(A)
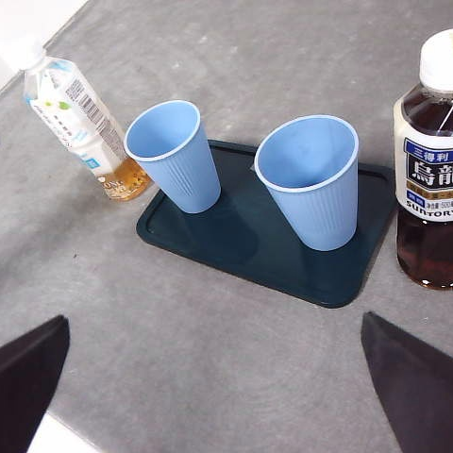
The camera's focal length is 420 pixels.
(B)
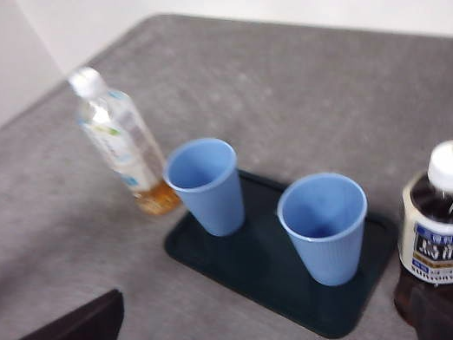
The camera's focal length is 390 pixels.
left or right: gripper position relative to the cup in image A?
left
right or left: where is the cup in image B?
right
